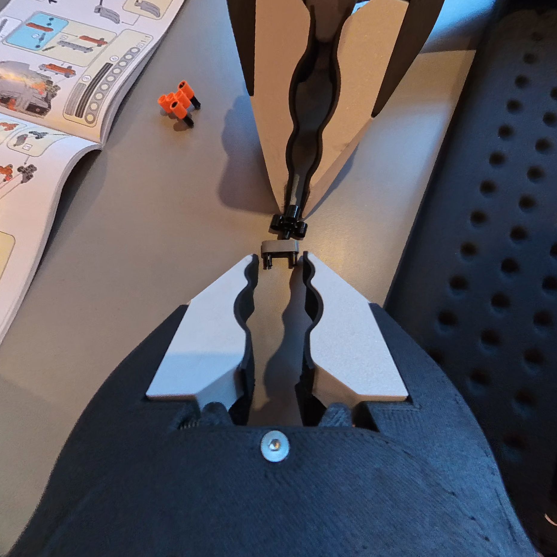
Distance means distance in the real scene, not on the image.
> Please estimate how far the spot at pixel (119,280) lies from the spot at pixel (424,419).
approx. 17 cm
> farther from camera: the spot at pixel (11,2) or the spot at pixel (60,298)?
the spot at pixel (11,2)
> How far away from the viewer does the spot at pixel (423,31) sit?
approx. 10 cm
